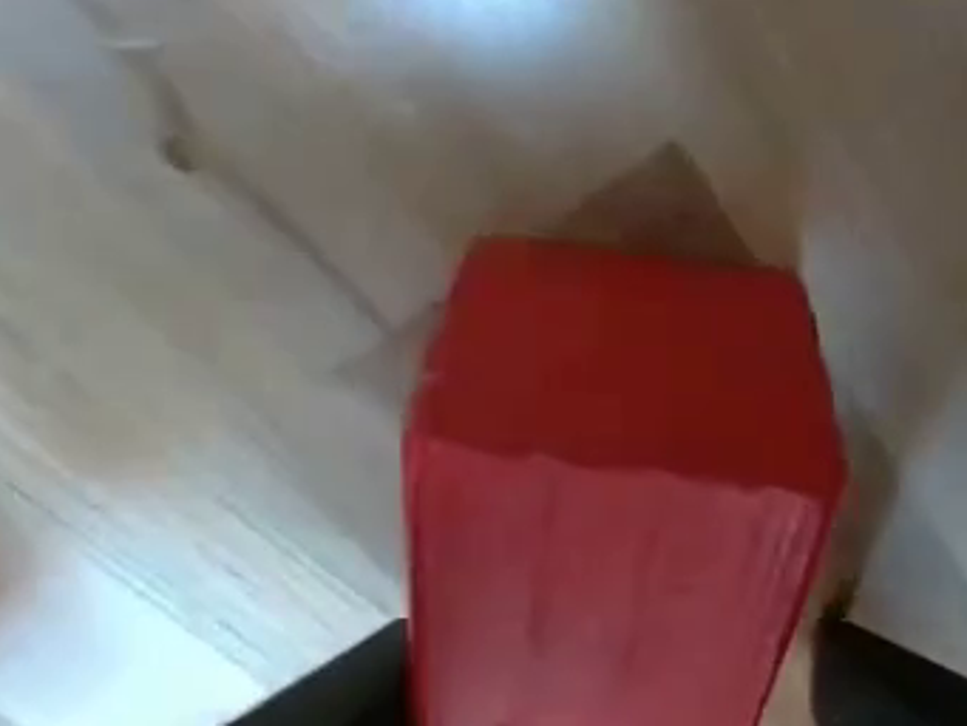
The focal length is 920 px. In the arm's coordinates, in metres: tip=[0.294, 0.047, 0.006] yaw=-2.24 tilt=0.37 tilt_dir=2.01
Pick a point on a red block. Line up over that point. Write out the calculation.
Red block: pixel (616, 551)
Where the gripper would land: (629, 661)
Error right in the image ≈ -0.001 m
Error up in the image ≈ 0.036 m
Image right, in the arm's axes = (cos(yaw), sin(yaw)) = (cos(-2.24), sin(-2.24)) = (-0.620, -0.784)
Image up, in the arm's axes = (-sin(yaw), cos(yaw)) = (0.784, -0.620)
Move = error right × image right + error up × image up = -0.001 × (-0.620, -0.784) + 0.036 × (0.784, -0.620) = (0.029, -0.022) m
Goal = tip + move = (0.294, 0.047) + (0.029, -0.022) = (0.323, 0.025) m
Distance to move = √(0.029² + (-0.022)²) = 0.036 m
Already lined up (within 0.02 m)? 0.036 ≥ 0.02, so no
